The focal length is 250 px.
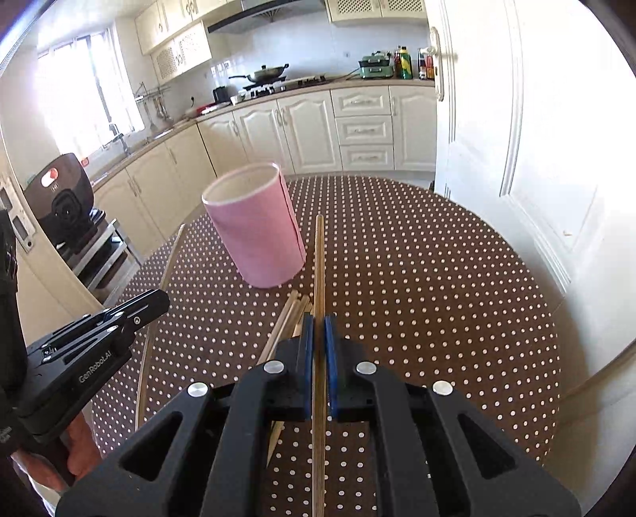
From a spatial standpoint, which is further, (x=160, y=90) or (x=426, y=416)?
(x=160, y=90)

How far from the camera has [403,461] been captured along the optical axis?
3.9 cm

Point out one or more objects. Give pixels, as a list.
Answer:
- paler chopstick [319,263]

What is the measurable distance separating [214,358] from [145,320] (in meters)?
0.09

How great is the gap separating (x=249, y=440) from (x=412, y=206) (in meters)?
0.34

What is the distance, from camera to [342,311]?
0.23 meters

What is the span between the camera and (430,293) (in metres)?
0.22

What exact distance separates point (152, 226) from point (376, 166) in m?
1.71

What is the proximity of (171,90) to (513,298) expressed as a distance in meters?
3.01

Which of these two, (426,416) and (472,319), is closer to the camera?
(426,416)

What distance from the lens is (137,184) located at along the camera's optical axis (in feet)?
4.20

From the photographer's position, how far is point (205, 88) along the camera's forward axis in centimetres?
187.8

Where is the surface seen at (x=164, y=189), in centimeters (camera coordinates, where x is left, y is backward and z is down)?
(115.1, -152.9, -53.6)

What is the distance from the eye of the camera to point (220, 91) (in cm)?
182.6

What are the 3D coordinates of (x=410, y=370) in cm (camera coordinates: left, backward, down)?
(-7.3, -17.3, 8.7)

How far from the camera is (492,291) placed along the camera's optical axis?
0.667 feet

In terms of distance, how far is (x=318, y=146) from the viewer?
1721 mm

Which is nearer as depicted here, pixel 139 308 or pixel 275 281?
pixel 139 308
